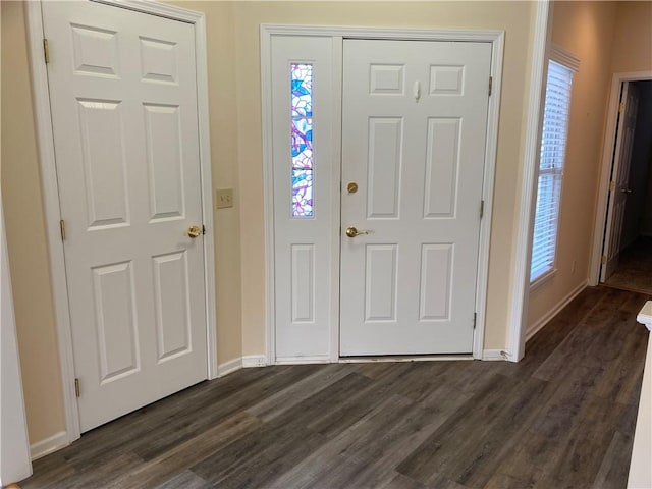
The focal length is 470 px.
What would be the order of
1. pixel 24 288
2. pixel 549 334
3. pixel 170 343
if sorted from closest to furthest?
pixel 24 288 → pixel 170 343 → pixel 549 334

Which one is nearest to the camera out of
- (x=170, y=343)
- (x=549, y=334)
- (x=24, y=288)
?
(x=24, y=288)

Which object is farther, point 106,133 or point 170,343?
point 170,343

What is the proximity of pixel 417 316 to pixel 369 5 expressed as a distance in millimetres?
1942

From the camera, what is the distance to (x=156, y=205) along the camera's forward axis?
8.13 feet

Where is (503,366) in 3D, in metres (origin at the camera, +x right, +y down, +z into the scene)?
(1.18, 0.81, 3.13)

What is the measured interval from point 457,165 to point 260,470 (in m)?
2.06

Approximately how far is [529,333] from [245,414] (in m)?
2.26

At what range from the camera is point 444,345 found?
3197mm

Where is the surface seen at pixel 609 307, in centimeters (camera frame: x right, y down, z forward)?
(260, 57, 433)

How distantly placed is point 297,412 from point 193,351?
2.37 feet

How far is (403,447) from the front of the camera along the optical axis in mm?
2275

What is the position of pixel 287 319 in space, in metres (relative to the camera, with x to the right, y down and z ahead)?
(-0.25, 0.49, 3.07)

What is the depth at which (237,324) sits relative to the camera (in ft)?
9.86

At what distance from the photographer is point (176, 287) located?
8.68ft

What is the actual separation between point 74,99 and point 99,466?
164 centimetres

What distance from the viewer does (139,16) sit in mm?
2275

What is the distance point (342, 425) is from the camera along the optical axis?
246 cm

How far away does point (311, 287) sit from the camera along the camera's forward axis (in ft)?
9.96

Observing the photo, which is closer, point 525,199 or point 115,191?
point 115,191

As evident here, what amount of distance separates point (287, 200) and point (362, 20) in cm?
113

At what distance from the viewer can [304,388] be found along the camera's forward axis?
111 inches
